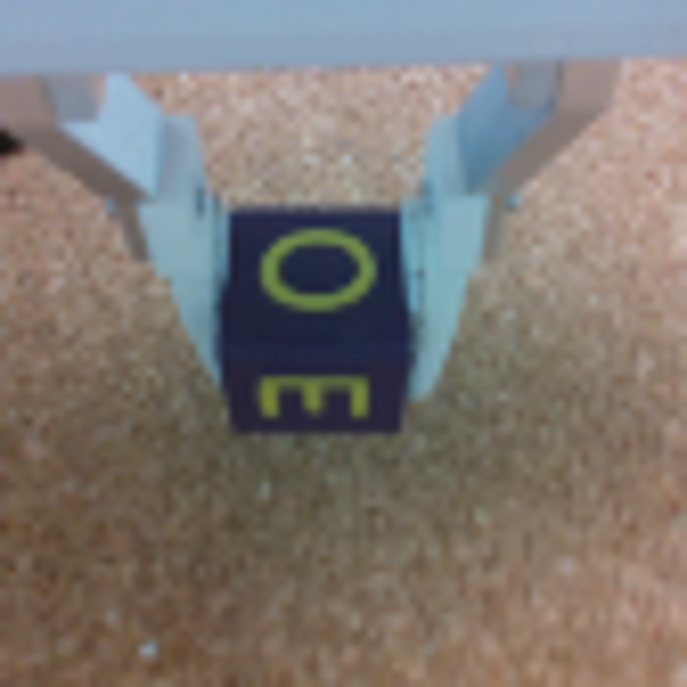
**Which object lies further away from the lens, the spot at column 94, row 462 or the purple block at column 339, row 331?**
That's the spot at column 94, row 462.

